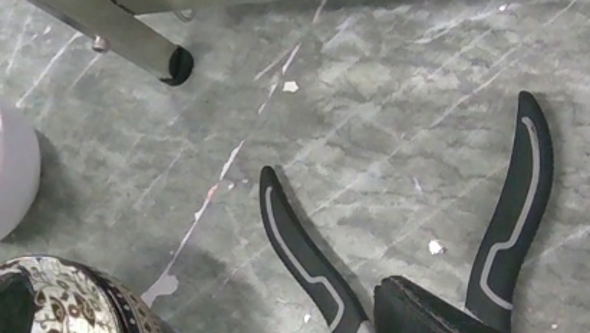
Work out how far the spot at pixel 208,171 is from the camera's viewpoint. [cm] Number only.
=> 34.1
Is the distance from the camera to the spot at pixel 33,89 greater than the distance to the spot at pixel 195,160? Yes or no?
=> Yes
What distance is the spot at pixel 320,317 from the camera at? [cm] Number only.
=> 29.4
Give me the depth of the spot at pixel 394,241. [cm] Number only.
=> 28.8
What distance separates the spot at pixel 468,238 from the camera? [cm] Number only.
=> 27.4
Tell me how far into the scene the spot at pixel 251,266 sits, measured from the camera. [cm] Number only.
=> 31.6
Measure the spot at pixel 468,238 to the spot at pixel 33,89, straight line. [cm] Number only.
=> 30.9
